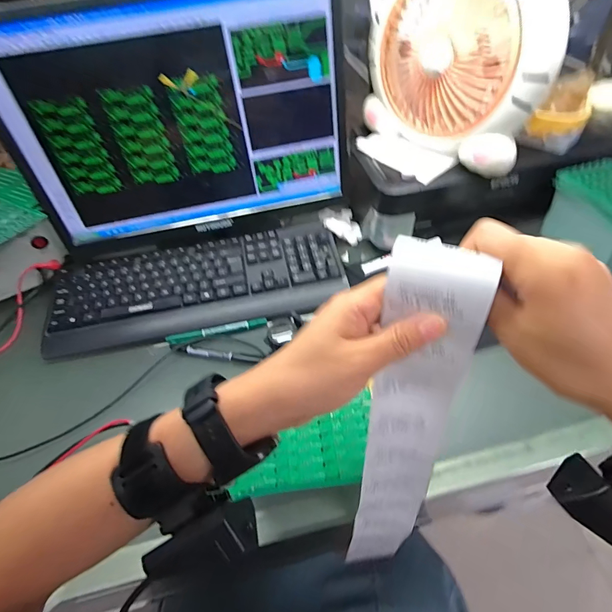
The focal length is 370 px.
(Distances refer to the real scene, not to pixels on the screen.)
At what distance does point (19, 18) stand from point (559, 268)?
0.57 meters

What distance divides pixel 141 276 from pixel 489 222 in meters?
0.51

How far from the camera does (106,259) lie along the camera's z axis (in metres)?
0.60

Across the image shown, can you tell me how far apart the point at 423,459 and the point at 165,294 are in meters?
0.42

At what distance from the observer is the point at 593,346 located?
181 millimetres

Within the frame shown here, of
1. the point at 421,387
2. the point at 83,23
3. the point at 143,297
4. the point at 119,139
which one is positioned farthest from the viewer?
the point at 143,297

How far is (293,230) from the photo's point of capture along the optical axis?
61.7 centimetres

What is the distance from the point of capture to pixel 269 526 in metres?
0.37

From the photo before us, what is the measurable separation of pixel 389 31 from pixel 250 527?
614mm

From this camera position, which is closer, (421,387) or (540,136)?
(421,387)

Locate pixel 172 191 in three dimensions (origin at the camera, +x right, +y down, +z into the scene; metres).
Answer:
(-0.195, -0.168, 0.547)

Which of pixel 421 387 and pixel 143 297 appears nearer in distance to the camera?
pixel 421 387

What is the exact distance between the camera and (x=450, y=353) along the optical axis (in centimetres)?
22.9

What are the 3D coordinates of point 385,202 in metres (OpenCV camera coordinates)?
(0.118, -0.153, 0.555)

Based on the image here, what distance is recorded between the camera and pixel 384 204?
1.830 ft

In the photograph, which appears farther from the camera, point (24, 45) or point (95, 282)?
point (95, 282)

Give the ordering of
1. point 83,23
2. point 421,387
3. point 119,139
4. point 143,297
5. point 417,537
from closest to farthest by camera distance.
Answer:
point 421,387
point 83,23
point 119,139
point 143,297
point 417,537

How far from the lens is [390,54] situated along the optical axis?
1.761ft

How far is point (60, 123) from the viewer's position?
467 mm

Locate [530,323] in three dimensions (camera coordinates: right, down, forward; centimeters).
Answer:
(11.7, 0.9, 19.4)

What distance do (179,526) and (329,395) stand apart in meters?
0.12

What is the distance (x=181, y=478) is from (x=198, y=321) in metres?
0.33

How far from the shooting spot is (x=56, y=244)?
23.80 inches
